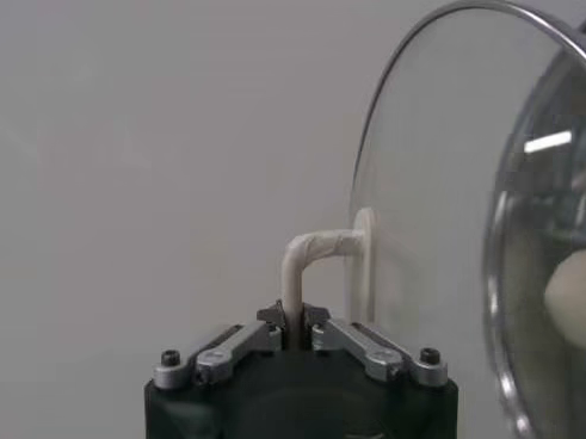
Q1. Depth estimate for point x=45, y=116, please. Reply in plain English.
A1. Somewhere near 49 cm.

Q2. depth from camera for point x=41, y=236
Reply in plain English.
A2. I'd say 48 cm.

Q3. what is distance of point x=74, y=397 to the camera
Reply in plain English.
A3. Approximately 47 cm.

Q4. Find the depth of point x=41, y=143. Reply in plain English.
A4. Around 49 cm.

